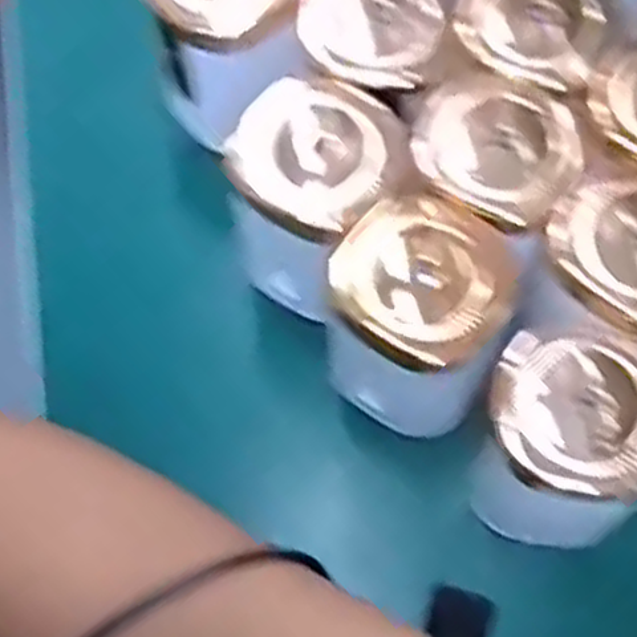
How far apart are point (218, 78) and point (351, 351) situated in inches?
4.73

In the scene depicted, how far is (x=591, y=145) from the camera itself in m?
0.342

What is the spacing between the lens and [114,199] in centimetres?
42.8

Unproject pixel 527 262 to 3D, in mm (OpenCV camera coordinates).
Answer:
(72, -19, 330)

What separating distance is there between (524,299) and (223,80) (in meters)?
0.147

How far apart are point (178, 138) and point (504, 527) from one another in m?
0.216

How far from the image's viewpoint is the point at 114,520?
12.08 inches

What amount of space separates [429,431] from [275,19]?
161mm

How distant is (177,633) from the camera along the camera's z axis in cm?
28.0

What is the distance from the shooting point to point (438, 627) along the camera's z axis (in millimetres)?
285

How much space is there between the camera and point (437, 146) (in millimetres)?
333

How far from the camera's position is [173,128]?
1.398 feet

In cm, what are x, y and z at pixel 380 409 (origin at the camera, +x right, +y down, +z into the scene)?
(2.3, 3.4, 35.7)

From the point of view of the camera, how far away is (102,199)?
1.411 feet

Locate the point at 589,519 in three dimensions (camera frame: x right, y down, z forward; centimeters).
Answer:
(9.5, 7.0, 32.6)

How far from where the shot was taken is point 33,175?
1.391 ft
